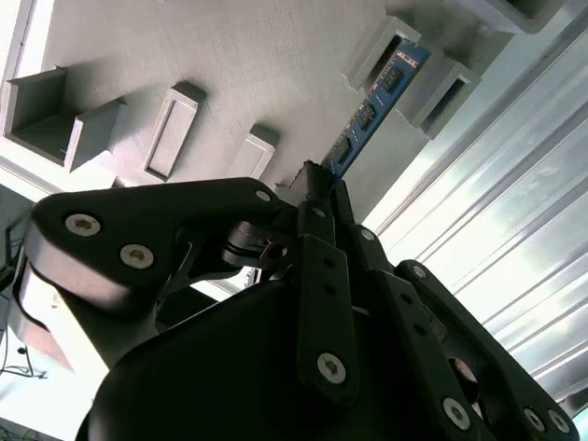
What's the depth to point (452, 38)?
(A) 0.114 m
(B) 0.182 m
(B)

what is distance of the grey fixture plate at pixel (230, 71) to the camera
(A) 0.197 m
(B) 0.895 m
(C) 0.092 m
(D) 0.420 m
(A)

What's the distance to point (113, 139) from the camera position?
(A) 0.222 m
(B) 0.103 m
(A)

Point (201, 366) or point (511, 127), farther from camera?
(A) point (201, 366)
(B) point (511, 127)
(B)

